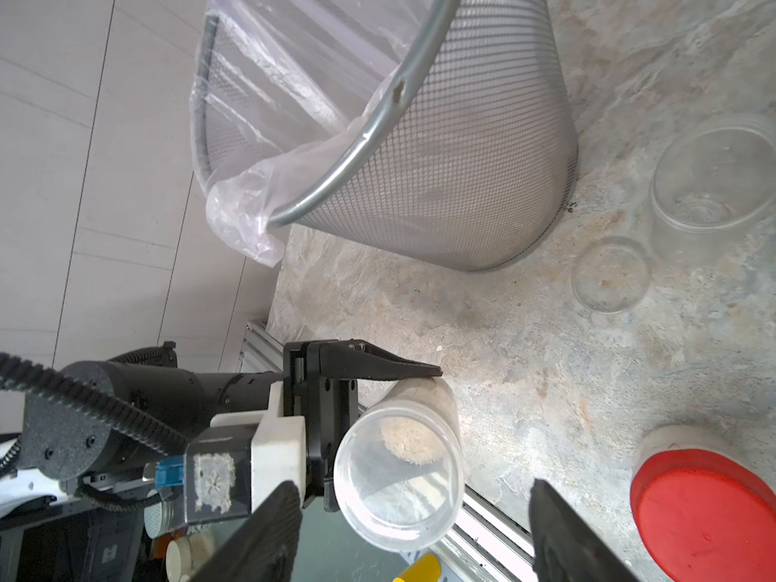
Prompt: If a flash went off at the camera, which object would its light reach first, the empty jar or the loose lid?
Response: The empty jar.

Prompt: To drag the loose lid toward the middle of the image, which side of it do you hold, left or right?
Response: Left.

Prompt: Suppose a half-photo thumbnail must exclude the empty jar. Which half, right or left, should it show?
Response: Left.

Prompt: If a tag for the gripper must sit beside it facing the loose lid, should it go on the gripper's right or left side?
Response: Right.

